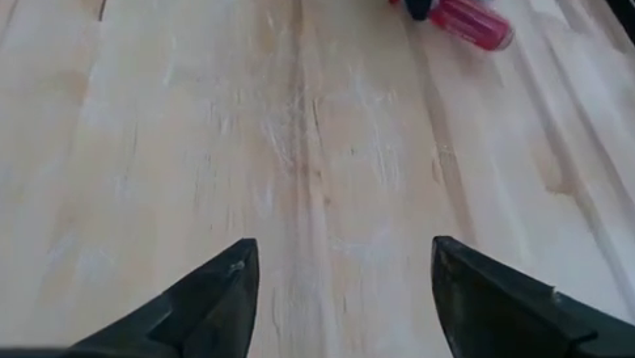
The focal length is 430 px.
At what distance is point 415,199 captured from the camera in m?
0.265

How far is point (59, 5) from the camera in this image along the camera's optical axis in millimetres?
246

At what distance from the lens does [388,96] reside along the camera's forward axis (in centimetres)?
30.4

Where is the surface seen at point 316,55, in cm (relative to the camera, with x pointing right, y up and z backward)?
(-0.1, 8.6, -30.0)

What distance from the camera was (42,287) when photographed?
171 millimetres

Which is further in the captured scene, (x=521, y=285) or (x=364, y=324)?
(x=364, y=324)

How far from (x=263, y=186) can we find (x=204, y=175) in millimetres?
32

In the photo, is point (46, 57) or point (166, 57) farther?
point (166, 57)

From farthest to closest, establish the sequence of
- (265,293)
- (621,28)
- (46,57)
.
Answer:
(621,28), (46,57), (265,293)

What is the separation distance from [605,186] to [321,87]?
0.240 metres

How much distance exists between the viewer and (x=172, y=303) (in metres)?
0.069

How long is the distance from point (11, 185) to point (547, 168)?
34.2 centimetres

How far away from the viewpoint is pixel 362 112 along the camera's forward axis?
28.7 centimetres

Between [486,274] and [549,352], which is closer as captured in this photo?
[549,352]

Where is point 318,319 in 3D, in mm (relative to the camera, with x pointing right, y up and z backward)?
(0, -68, -205)

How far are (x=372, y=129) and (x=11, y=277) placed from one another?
0.692ft

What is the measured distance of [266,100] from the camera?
264 mm

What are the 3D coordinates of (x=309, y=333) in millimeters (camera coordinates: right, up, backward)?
(-4, -73, -201)

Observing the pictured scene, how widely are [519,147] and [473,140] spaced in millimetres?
43

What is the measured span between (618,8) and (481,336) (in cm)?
59.2

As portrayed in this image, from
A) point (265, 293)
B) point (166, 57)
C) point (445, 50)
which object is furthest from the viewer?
point (445, 50)

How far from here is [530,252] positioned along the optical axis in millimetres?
276

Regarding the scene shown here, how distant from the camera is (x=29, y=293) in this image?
0.169 m
